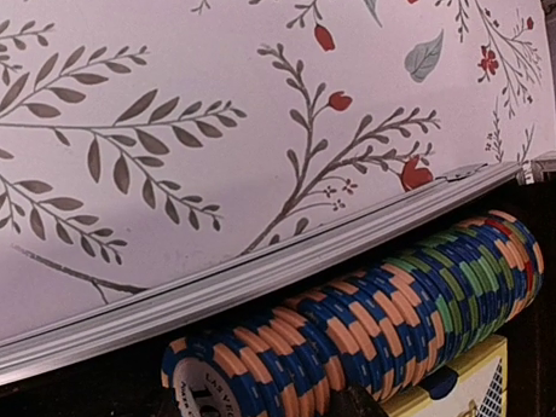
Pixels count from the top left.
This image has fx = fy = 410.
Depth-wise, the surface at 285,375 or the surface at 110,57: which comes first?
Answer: The surface at 285,375.
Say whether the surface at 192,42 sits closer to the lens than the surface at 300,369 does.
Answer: No.
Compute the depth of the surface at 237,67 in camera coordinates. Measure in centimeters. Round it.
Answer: 12cm.
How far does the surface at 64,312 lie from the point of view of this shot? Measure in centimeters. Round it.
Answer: 11cm.
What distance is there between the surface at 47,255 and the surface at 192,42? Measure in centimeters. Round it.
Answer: 8cm.
